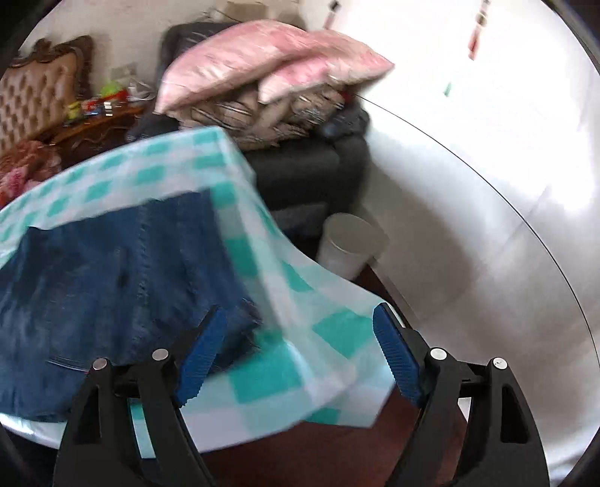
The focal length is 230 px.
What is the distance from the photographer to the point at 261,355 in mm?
177

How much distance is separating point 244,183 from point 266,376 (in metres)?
0.281

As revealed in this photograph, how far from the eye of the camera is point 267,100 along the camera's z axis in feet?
2.075

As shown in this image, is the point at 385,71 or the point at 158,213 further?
the point at 385,71

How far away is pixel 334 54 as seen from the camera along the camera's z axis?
1.895ft

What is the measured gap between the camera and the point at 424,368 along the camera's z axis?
0.212 ft

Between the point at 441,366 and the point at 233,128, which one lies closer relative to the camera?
the point at 441,366

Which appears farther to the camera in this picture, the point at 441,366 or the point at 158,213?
the point at 158,213

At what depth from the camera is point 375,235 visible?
3.120 feet

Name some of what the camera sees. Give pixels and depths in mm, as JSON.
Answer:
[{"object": "jeans", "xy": [113, 277], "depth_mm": 168}, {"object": "white bin", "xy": [349, 244], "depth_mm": 963}, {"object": "dark armchair", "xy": [311, 169], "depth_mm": 768}]

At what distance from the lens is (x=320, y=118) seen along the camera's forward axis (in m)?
0.744

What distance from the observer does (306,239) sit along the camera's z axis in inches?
40.67

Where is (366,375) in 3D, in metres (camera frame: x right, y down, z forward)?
(0.064, 0.125, 0.197)

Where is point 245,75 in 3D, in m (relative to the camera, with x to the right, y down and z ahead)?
(-0.168, -0.522, 0.538)

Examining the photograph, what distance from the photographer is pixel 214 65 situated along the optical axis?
483 mm

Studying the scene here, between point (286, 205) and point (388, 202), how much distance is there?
405mm

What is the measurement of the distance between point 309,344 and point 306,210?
2.448 feet

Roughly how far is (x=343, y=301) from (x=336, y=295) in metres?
0.016
